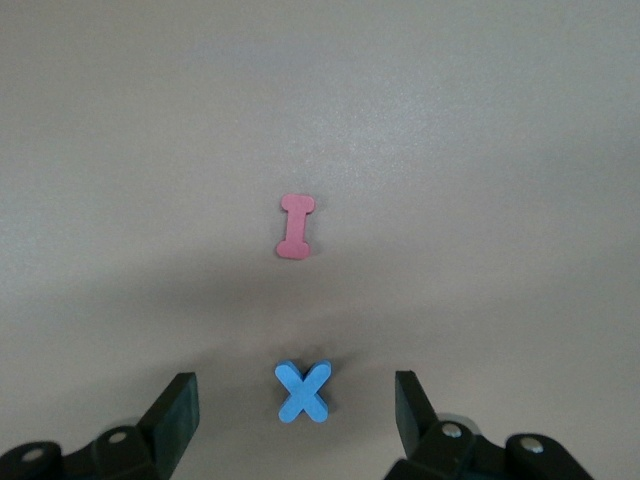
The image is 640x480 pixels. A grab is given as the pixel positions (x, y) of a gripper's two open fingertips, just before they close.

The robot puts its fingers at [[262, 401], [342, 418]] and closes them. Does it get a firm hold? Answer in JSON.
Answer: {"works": true}

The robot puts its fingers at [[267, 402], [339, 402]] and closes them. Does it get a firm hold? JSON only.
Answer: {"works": true}

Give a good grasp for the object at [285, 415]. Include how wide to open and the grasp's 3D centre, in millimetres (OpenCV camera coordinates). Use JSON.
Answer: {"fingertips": [[294, 432], [316, 343]], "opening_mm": 51, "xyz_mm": [-9, 78, 205]}

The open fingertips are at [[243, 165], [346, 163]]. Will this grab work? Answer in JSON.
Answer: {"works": false, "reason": "misses"}

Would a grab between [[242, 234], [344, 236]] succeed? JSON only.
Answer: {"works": true}

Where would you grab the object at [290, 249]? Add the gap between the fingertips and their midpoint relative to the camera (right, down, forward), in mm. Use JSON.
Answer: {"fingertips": [[282, 288], [308, 160]], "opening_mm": 66, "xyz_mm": [-14, -8, 197]}

